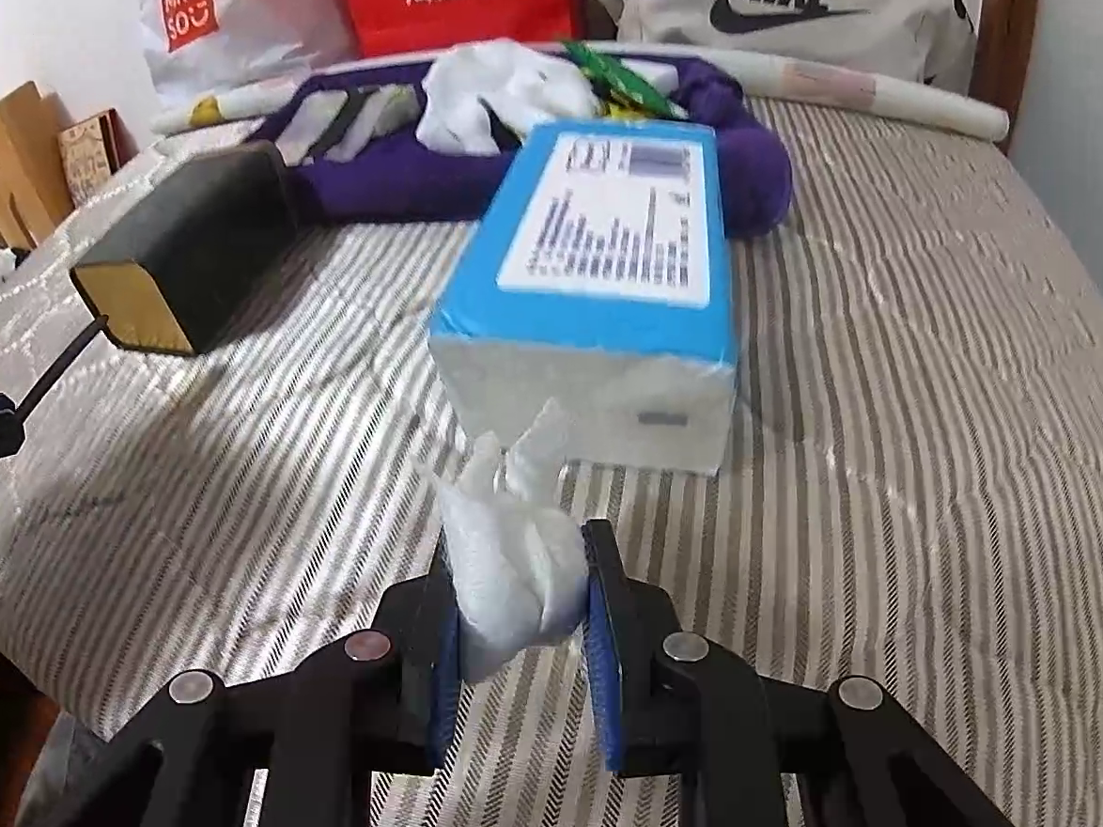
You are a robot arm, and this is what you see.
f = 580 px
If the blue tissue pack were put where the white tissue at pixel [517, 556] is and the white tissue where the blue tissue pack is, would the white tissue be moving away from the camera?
Yes
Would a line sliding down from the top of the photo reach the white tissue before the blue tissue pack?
No
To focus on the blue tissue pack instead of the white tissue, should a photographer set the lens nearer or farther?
Farther
